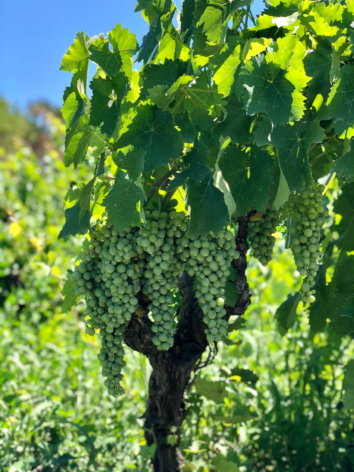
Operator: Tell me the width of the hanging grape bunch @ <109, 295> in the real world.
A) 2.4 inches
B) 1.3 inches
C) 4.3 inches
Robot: C)
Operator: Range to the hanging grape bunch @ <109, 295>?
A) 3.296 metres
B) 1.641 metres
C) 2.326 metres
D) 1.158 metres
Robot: D)
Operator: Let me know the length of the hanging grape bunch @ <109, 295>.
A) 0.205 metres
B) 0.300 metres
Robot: B)
